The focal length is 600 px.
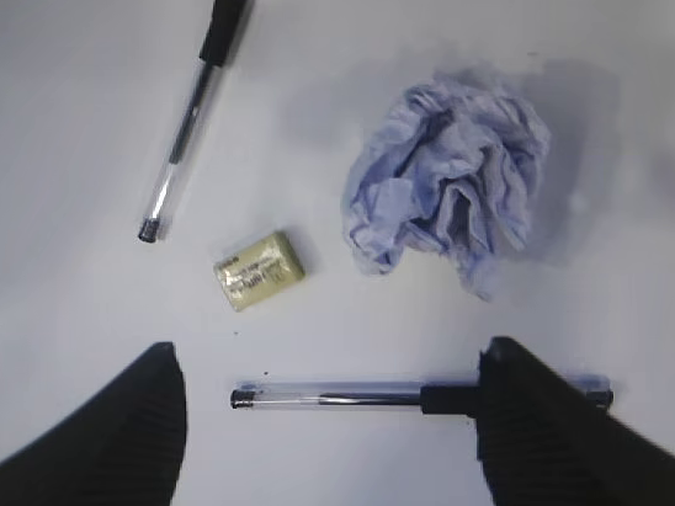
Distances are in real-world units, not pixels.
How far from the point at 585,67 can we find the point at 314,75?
3.96 inches

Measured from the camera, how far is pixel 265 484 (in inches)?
10.84

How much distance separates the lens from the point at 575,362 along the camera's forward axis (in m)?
0.227

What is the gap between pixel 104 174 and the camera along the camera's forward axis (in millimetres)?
277

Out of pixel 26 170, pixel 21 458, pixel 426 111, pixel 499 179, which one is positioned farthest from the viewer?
pixel 26 170

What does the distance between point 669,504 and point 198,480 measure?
253 millimetres

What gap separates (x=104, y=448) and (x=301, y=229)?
175 mm

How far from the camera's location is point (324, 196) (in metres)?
0.247

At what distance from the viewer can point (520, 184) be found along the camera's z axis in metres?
0.189

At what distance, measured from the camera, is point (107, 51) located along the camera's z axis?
0.877ft

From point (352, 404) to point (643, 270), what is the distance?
122 millimetres

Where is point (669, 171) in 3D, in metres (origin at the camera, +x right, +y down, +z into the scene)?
(0.114, -0.028, 0.209)

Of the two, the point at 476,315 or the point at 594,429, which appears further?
the point at 476,315

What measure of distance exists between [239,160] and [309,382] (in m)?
0.100

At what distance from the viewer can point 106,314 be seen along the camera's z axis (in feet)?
0.945

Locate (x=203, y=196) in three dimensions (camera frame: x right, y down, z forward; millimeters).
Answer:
(-59, -25, 264)

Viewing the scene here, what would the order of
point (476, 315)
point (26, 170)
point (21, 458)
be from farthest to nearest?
point (26, 170) → point (476, 315) → point (21, 458)

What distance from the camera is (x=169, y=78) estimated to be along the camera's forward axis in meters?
0.260

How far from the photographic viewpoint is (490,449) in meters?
0.111

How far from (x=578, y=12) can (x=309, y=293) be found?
0.146 meters

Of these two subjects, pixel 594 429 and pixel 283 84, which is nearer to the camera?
pixel 594 429

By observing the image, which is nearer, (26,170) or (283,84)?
(283,84)

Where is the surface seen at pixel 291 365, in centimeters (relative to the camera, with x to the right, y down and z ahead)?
(-2.0, 4.8, 26.3)
